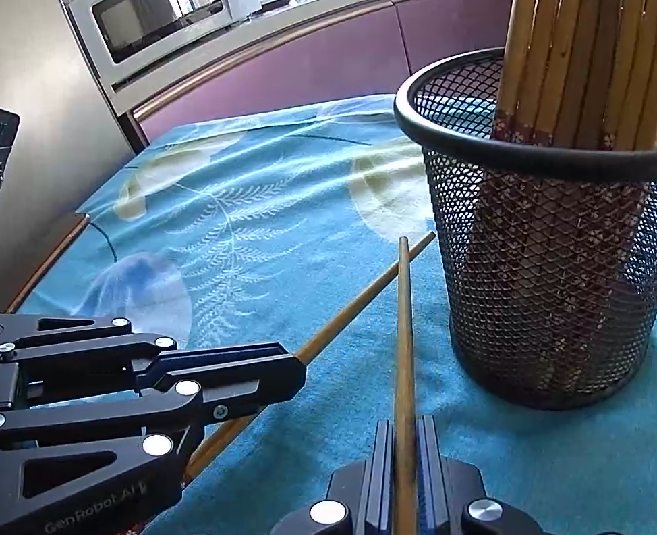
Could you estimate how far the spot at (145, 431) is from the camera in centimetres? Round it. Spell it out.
ten centimetres
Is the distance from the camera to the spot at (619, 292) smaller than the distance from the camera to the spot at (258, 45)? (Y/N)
Y
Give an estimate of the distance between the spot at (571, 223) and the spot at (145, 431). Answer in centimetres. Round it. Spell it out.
twelve centimetres
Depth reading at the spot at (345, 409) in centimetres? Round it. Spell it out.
fifteen centimetres
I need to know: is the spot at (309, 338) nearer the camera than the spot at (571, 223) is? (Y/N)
N
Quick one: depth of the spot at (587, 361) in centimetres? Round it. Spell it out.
ten centimetres
